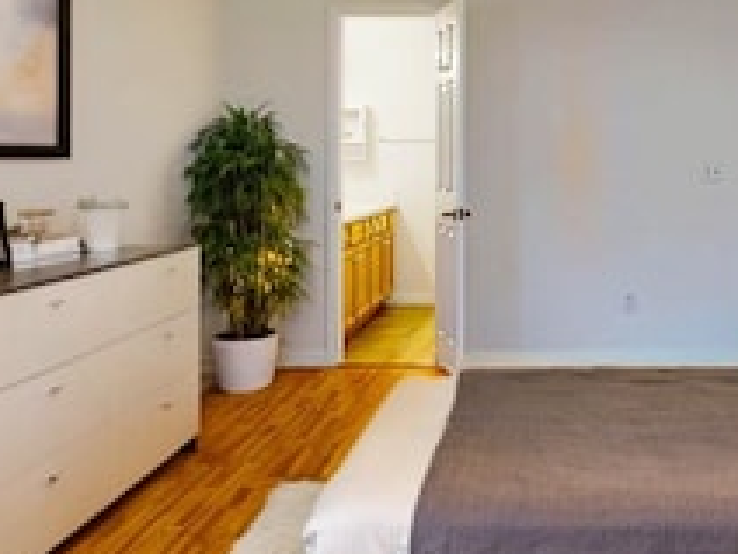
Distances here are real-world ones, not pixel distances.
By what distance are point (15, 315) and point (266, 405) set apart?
226cm

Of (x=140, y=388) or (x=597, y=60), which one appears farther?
(x=597, y=60)

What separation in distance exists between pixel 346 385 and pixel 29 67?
7.89ft

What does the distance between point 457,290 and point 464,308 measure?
30 cm

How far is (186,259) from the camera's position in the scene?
4.41 metres

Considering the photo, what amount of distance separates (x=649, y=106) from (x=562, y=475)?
3604 millimetres

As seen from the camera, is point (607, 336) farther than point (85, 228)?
Yes

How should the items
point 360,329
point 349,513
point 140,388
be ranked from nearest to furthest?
1. point 349,513
2. point 140,388
3. point 360,329

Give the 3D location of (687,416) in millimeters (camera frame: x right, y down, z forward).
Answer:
(918, 397, 2817)

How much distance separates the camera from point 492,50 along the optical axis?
18.3ft

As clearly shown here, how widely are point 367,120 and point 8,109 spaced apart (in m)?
4.42

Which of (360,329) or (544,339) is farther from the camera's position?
(360,329)

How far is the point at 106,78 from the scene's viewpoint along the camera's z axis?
4.54m

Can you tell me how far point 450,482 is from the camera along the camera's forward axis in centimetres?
237

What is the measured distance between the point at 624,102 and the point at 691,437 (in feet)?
10.7

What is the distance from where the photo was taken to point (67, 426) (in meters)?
3.44

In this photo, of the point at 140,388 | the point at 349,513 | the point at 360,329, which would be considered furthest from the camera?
the point at 360,329

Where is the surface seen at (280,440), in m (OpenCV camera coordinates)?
(-0.34, 0.69, 4.60)

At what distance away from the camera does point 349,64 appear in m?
8.05

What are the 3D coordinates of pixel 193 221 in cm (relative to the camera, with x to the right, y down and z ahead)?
(-89, -32, 555)

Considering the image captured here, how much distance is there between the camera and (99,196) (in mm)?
4560

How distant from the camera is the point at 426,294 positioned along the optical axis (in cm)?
825

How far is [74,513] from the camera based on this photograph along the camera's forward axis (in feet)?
11.6
